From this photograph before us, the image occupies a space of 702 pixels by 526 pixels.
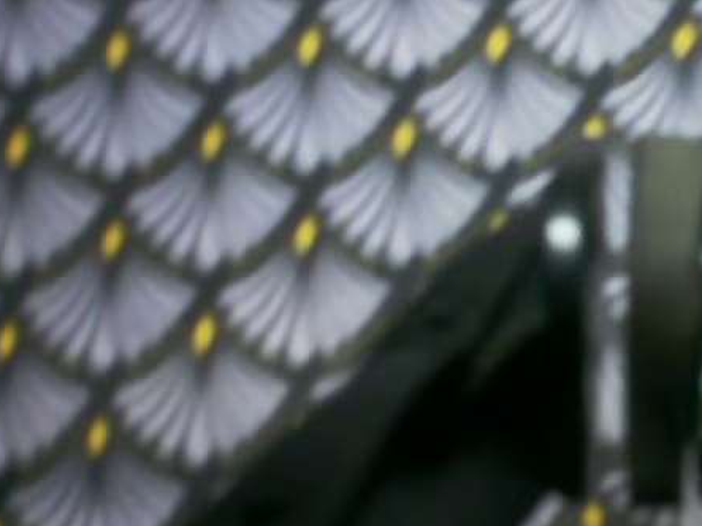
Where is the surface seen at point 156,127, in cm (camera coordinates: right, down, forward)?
(-3.7, -2.8, 19.6)

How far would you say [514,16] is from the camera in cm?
17.5

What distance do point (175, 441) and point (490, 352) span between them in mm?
121

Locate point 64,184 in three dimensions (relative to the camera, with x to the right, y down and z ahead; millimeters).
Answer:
(-54, -16, 200)

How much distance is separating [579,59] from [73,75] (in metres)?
0.103

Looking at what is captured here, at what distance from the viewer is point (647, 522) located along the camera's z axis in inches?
6.52

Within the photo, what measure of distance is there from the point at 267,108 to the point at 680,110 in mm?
84

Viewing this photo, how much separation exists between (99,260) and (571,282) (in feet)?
0.412

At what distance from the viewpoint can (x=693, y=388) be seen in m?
0.095

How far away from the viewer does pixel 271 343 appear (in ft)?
0.616

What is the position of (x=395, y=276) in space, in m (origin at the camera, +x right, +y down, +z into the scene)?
(0.010, 0.003, 0.181)

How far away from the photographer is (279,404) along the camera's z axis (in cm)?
18.7

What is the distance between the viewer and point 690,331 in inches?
3.69

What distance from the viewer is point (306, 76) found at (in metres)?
0.187

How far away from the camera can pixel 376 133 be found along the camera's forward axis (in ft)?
0.600

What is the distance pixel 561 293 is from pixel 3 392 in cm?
14.1

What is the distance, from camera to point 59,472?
7.76 inches

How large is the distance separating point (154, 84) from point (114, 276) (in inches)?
1.56
